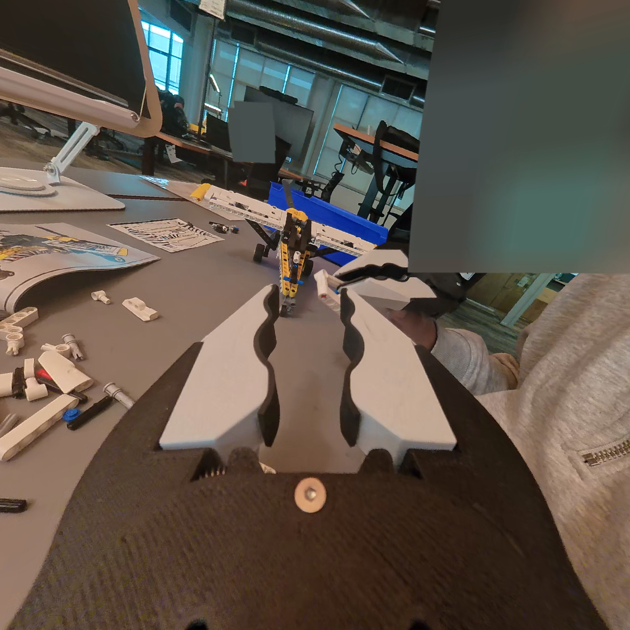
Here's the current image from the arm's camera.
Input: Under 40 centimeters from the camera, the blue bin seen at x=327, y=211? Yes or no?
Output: No.
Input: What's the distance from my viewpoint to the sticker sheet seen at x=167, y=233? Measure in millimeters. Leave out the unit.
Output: 428
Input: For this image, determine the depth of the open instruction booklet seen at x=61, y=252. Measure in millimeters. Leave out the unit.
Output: 257
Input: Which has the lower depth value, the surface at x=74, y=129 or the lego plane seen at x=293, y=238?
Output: lego plane seen at x=293, y=238
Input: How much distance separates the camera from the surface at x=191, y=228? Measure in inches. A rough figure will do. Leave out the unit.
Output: 19
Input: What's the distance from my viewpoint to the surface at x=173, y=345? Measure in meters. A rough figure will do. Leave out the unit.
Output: 0.23
